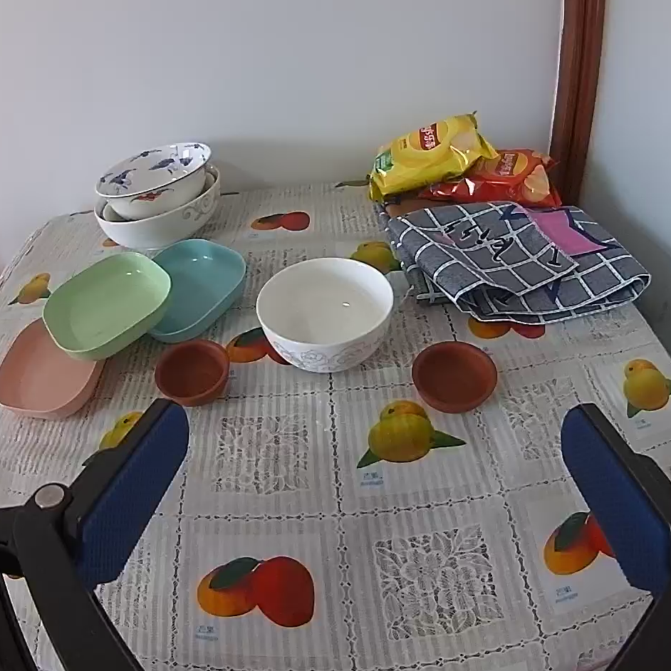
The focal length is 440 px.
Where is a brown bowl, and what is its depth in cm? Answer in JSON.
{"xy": [456, 377], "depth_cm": 37.1}
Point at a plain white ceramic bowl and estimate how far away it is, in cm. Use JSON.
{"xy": [325, 310], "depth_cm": 43.1}
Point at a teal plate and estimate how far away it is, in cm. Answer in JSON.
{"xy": [206, 271], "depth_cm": 50.7}
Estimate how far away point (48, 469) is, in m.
0.291
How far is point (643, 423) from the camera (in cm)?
33.3
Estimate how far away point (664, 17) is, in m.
0.431
